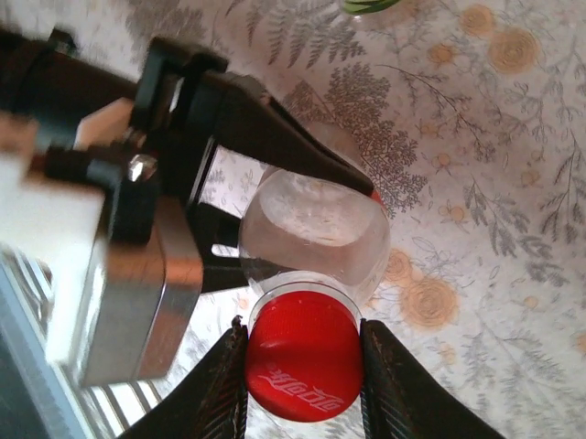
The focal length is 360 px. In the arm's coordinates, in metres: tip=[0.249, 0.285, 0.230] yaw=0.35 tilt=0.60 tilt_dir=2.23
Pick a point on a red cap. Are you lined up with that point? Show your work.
Red cap: at (302, 352)
Going straight down, the gripper lands at: (301, 342)
Error right in the image ≈ 0.004 m
Error up in the image ≈ 0.001 m
Image right, in the arm's axes = (cos(yaw), sin(yaw)) = (cos(0.35), sin(0.35)) = (0.939, 0.343)
Image up, in the arm's axes = (-sin(yaw), cos(yaw)) = (-0.343, 0.939)
Move = error right × image right + error up × image up = 0.004 × (0.939, 0.343) + 0.001 × (-0.343, 0.939) = (0.003, 0.002) m
Goal = tip + move = (0.249, 0.285) + (0.003, 0.002) = (0.252, 0.287) m
Length of the move = √(0.003² + 0.002²) = 0.004 m
Lined up (within 0.02 m)? 0.004 < 0.02, so yes
